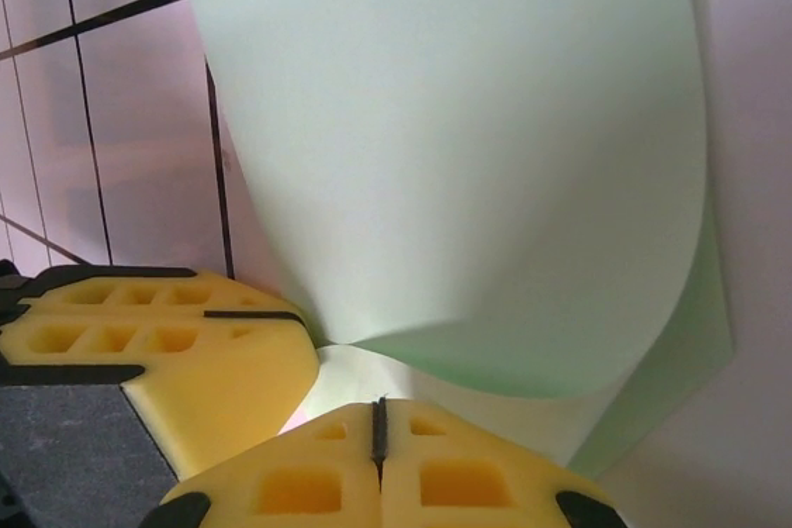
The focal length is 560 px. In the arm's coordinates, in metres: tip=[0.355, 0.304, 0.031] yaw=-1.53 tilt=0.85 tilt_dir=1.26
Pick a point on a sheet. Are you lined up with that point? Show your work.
Sheet: at (453, 124)
Where the gripper would land if lowered vertically: (446, 397)
Gap right in the image ≈ 0.002 m
Gap up in the image ≈ 0.051 m
Image right, in the arm's axes = (cos(yaw), sin(yaw)) = (cos(-1.53), sin(-1.53)) = (0.041, -0.999)
Image up, in the arm's axes = (-sin(yaw), cos(yaw)) = (0.999, 0.041)
Move = gap right · image right + gap up · image up = 0.002 · (0.041, -0.999) + 0.051 · (0.999, 0.041) = (0.051, 0.000) m
Target = tip + move = (0.355, 0.304) + (0.051, 0.000) = (0.406, 0.304) m
Distance to move = √(0.051² + 0.000²) = 0.051 m
Lined up (within 0.02 m)? 0.051 ≥ 0.02, so no
